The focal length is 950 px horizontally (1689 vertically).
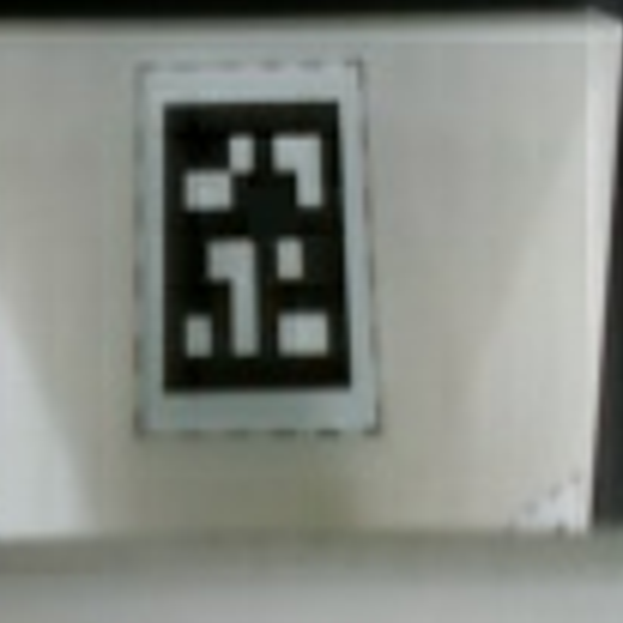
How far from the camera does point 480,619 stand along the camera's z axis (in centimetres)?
6.9

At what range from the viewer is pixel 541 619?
0.229 feet

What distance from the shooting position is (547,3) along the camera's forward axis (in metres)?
0.12

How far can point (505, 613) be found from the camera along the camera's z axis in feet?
0.23

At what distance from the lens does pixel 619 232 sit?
0.423 feet
